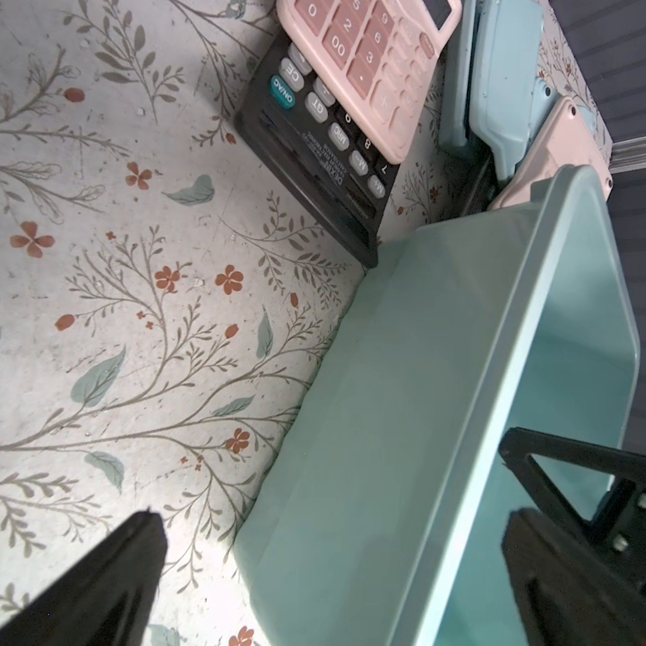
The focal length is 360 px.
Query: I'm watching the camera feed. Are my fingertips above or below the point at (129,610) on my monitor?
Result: above
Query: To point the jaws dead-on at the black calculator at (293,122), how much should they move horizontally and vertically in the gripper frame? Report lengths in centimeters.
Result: left by 2.1, up by 9.0
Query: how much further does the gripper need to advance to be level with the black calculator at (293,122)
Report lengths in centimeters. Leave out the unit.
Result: 17.2
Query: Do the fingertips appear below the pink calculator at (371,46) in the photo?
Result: yes
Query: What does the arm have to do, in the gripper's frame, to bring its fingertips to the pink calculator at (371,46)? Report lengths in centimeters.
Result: right by 2.7, up by 13.1, forward by 21.9
